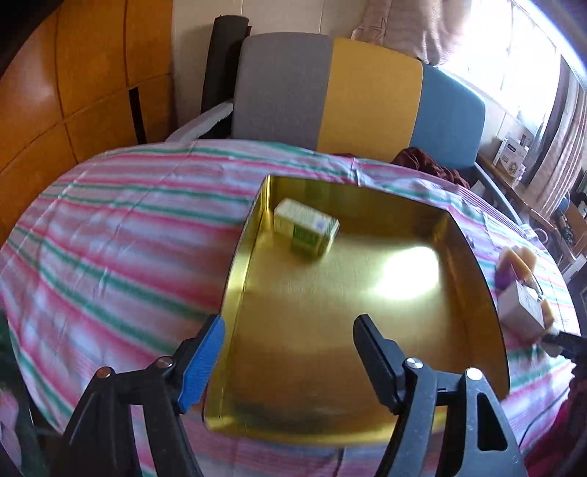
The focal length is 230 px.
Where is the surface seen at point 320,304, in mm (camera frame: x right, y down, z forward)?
(33, 49, 223)

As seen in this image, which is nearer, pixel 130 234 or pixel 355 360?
pixel 355 360

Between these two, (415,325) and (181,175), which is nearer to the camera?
(415,325)

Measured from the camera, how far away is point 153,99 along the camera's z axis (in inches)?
31.02

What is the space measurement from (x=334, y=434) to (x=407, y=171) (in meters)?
0.537

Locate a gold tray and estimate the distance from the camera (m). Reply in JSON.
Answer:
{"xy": [470, 258], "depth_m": 0.219}

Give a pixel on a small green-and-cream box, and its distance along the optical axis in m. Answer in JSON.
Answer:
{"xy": [306, 230], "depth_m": 0.248}

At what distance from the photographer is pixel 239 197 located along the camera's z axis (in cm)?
32.4

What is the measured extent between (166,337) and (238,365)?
0.077 m

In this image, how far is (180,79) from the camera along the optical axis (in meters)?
0.889

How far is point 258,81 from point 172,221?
0.783 meters

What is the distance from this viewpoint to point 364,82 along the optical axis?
2.107ft

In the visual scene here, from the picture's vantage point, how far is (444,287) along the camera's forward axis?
0.806 ft

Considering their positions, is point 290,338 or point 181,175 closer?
point 290,338

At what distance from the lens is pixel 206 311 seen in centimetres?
21.0

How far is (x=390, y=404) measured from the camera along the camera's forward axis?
0.195 feet

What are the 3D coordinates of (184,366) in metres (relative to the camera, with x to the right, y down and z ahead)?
(-0.038, 0.040, 0.070)

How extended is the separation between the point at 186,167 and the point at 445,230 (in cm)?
46.0

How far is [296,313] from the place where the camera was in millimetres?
215
